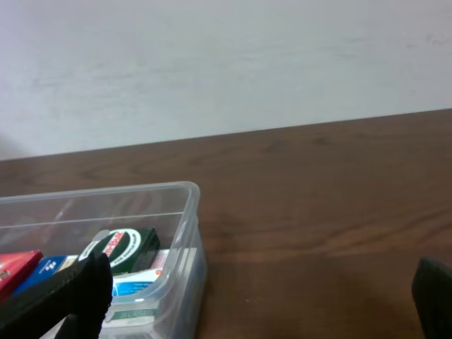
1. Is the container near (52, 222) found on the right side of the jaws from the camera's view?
No.
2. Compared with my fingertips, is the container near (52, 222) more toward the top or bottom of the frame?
Top.
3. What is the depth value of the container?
12.4 in.
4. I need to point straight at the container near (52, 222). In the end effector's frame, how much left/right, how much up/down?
Left 8.6 in and down 4.4 in.
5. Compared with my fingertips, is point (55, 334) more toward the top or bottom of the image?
Bottom.
